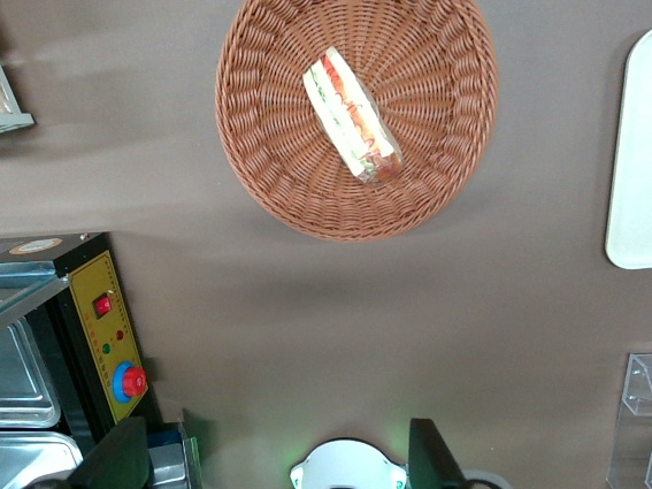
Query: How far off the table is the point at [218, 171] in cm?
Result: 0.0 centimetres
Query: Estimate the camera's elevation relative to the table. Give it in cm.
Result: 55.6 centimetres
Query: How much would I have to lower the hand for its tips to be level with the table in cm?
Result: 42.9 centimetres
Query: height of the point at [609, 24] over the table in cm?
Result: 0.0 centimetres
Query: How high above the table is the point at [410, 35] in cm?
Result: 1.6 centimetres
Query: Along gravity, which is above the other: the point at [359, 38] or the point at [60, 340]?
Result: the point at [60, 340]
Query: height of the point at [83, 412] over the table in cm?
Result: 14.0 centimetres
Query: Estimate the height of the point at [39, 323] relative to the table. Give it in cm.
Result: 13.6 centimetres
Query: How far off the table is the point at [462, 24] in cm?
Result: 4.9 centimetres
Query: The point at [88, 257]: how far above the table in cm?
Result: 5.7 centimetres
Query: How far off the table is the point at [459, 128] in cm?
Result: 3.1 centimetres
